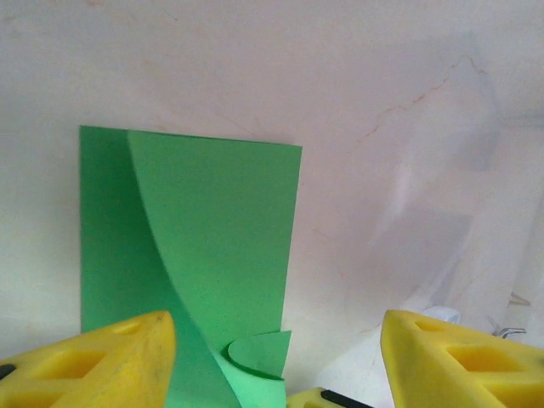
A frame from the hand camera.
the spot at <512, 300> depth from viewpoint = 0.60 m
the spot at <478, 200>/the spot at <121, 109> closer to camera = The spot at <121, 109>
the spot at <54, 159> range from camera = 0.10 m
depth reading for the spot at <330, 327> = 0.22 m
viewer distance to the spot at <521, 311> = 0.63 m
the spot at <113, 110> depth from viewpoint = 0.11 m
